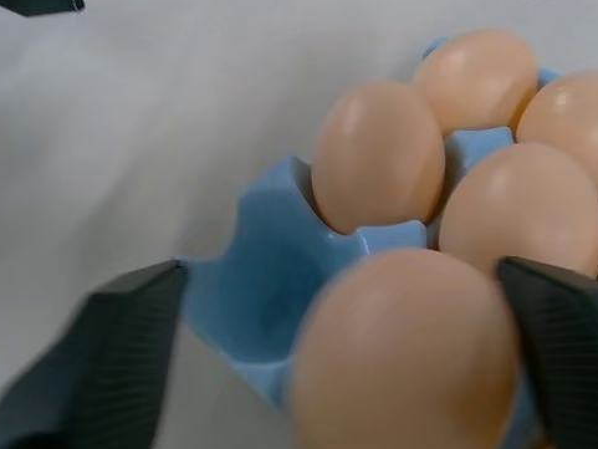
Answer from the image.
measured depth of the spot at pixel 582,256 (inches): 4.1
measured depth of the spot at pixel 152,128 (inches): 8.3
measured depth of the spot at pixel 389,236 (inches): 4.7
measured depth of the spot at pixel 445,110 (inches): 5.8
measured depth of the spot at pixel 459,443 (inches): 2.9
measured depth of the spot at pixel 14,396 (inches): 2.5
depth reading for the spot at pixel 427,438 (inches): 2.9
